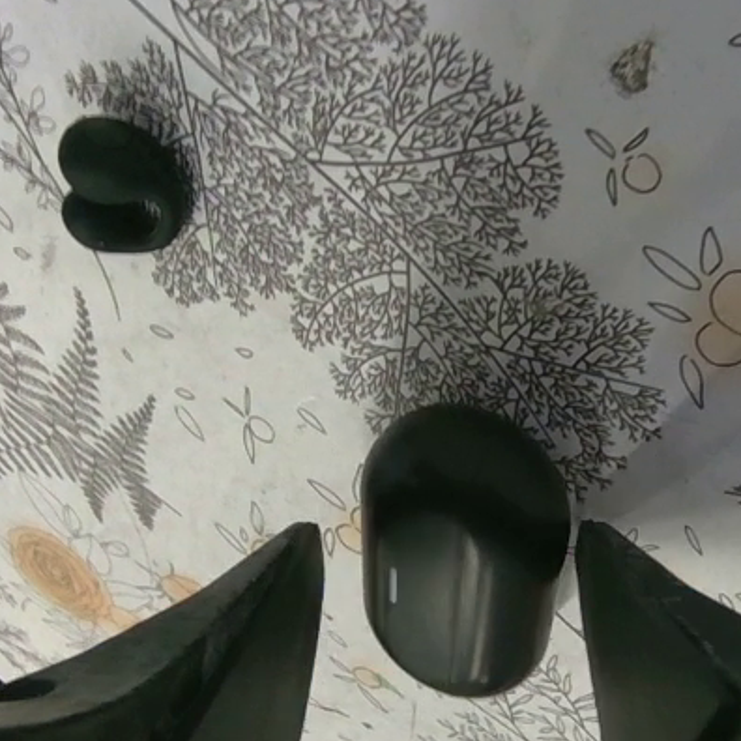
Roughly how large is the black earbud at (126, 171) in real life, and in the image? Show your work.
Real size ≈ 2.4 cm
Opposite edges: (126, 122), (126, 251)
Apparent size = 251 − 122 = 129 px
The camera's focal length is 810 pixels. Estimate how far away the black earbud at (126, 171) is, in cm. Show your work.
Depth = focal length × real size / apparent size = 810 × 2.4 / 129 = 15.1 cm
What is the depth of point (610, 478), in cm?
14.7
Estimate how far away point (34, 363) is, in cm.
19.9
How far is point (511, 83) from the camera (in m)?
0.114
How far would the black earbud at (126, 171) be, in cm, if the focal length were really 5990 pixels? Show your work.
Depth = focal length × real size / apparent size = 5990 × 2.4 / 129 = 111.4 cm
